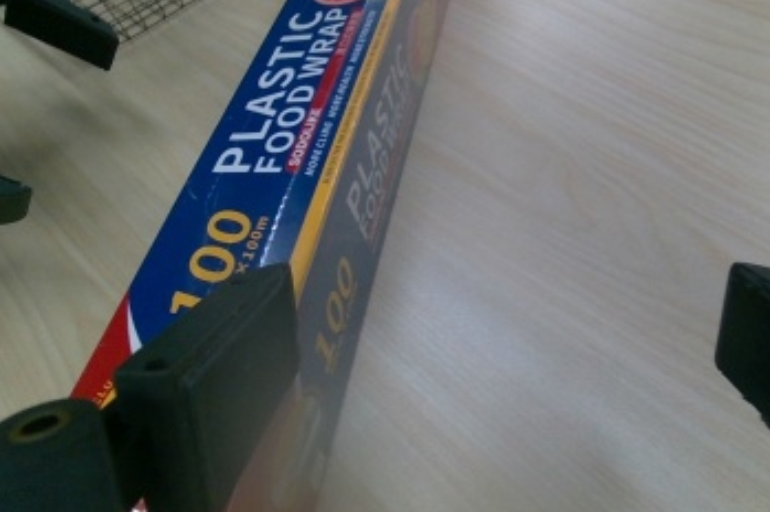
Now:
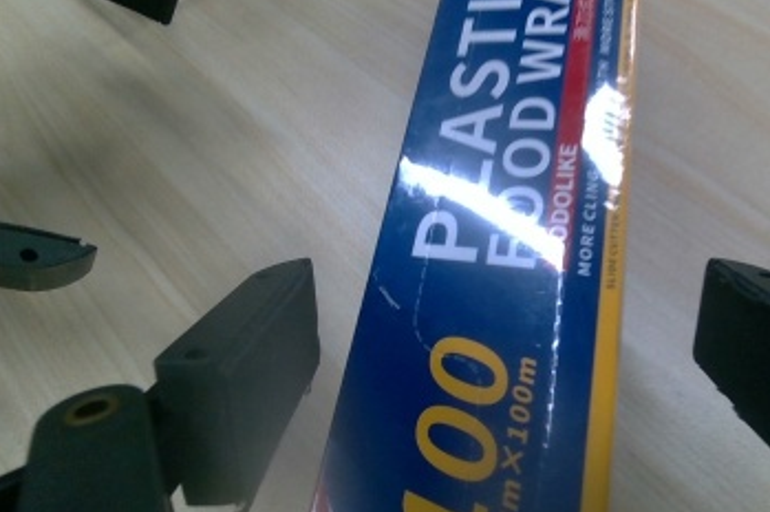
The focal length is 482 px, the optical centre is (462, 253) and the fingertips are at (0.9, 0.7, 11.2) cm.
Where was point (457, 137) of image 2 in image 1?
[255, 109]
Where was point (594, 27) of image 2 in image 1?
[349, 48]
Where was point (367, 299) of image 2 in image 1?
[179, 197]
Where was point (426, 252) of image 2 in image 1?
[221, 169]
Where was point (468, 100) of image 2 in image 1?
[267, 89]
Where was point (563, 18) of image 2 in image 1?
[333, 44]
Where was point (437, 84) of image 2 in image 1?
[251, 82]
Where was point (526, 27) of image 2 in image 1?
[310, 49]
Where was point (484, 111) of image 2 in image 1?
[274, 94]
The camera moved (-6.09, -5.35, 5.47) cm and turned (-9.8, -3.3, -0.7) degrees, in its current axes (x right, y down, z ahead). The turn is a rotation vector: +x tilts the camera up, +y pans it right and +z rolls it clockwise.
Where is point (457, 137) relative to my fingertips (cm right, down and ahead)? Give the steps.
Match in image 1: (255, 109)
Lens distortion: small
With the camera's turn undone = (255, 109) rotated by (9.8, 3.3, 0.7) degrees = (277, 16)
Parallax in x = 277 - 457 = -180 px
Pixels from centre = 277 - 462 = -185 px
Depth = (focal length * move right - pixels from centre * move ahead) / parallax = (482 * (-6.09) - (-185) * 5.47) / (-180) = (-2935.38 - (-1011.95)) / (-180) = -1923.43 / (-180) = 10.7 cm
Right of the camera = (x - centre x) * depth / focal length = (457 - 462) * 10.7 / 482 = -0.1 cm
Down from the camera = (y - centre y) * depth / focal length = (137 - 253) * 10.7 / 482 = -2.6 cm
From the fingertips = (right, down, depth) - fingertips = (-0.1, -2.6, 10.7) - (0.9, 0.7, 11.2) = (-1.0, -3.3, -0.5) cm
Between the fingers? no
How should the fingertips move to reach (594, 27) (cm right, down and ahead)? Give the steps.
Match in image 1: (349, 48)
Lens distortion: small
With the camera's turn undone = (349, 48) rotated by (9.8, 3.3, 0.7) degrees = (372, -56)
Parallax in x = 372 - 594 = -222 px
Pixels from centre = 372 - 462 = -90 px
Depth = (focal length * move right - pixels from centre * move ahead) / parallax = (482 * (-6.09) - (-90) * 5.47) / (-222) = (-2935.38 - (-492.3)) / (-222) = -2443.08 / (-222) = 11.0 cm
Right of the camera = (x - centre x) * depth / focal length = (594 - 462) * 11.0 / 482 = 3.0 cm
Down from the camera = (y - centre y) * depth / focal length = (27 - 253) * 11.0 / 482 = -5.2 cm
From the fingertips = (right, down, depth) - fingertips = (3.0, -5.2, 11.0) - (0.9, 0.7, 11.2) = (2.1, -5.9, -0.2) cm
Between the fingers? no
